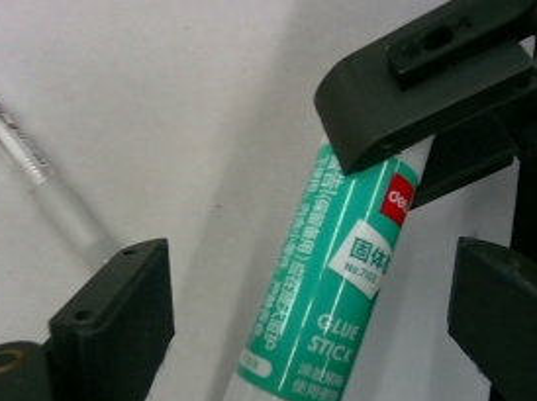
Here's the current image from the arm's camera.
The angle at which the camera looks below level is 67 deg.
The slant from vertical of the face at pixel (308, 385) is 74 deg.
